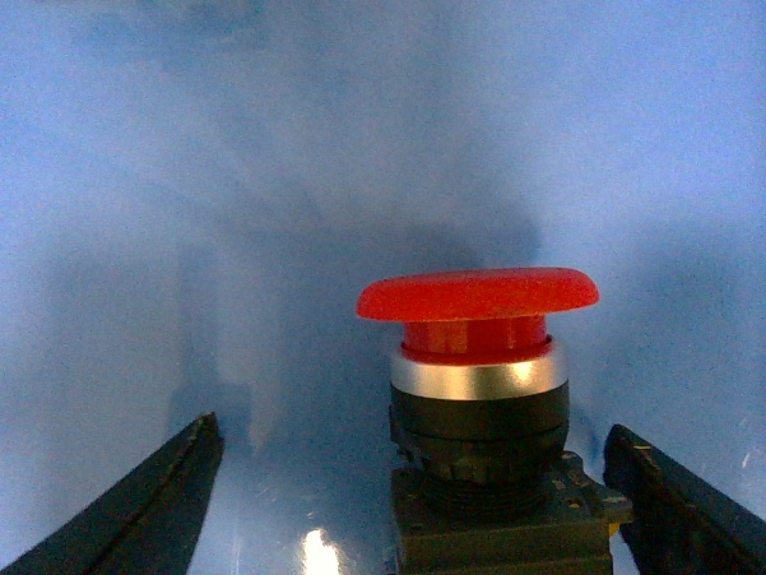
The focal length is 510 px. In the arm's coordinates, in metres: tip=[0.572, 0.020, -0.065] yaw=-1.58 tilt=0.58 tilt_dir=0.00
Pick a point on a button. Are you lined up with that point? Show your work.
Button: at (479, 383)
Going straight down, the gripper lands at: (402, 420)
Offset right in the picture ≈ 0.009 m
Offset up in the picture ≈ 0.010 m
Picture right, in the arm's axes = (cos(yaw), sin(yaw)) = (cos(-1.58), sin(-1.58)) = (-0.009, -1.000)
Picture up, in the arm's axes = (-sin(yaw), cos(yaw)) = (1.000, -0.009)
Move = offset right × picture right + offset up × picture up = 0.009 × (-0.009, -1.000) + 0.010 × (1.000, -0.009) = (0.010, -0.009) m
Target = tip + move = (0.572, 0.020) + (0.010, -0.009) = (0.582, 0.011) m
Length of the move = √(0.010² + (-0.009)²) = 0.013 m
Lined up (within 0.02 m)? 0.013 < 0.02, so yes
